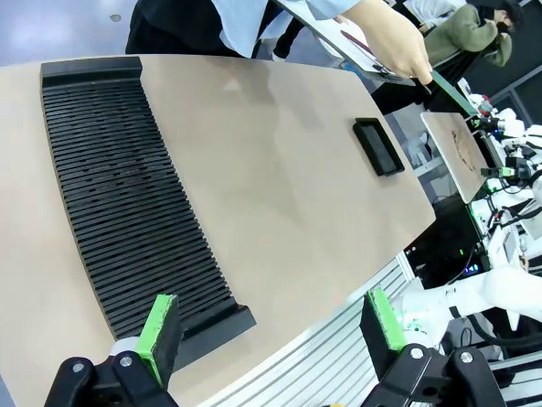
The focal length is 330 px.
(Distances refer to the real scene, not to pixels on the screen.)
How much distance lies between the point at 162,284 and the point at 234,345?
0.471ft

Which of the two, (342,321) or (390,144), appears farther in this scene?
(390,144)

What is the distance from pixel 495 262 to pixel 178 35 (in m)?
2.020

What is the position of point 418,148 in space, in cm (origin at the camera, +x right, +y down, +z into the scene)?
(102.7, -38.6, 214.3)

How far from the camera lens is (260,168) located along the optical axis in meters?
0.640

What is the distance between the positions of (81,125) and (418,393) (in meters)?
0.503

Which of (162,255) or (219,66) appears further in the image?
(219,66)

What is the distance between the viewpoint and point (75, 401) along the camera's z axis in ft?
0.238

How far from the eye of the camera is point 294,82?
846mm

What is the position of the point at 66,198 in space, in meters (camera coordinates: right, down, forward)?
(-0.268, -0.008, 0.378)

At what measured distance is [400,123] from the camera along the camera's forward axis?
11.861ft

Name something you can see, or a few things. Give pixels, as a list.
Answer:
- board [451, 93]

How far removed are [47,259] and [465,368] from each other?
428 mm

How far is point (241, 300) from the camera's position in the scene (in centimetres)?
49.9

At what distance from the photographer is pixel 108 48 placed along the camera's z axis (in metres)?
1.562

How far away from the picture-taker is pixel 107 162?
43.2 cm

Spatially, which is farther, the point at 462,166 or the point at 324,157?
the point at 462,166

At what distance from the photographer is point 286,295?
1.813 feet
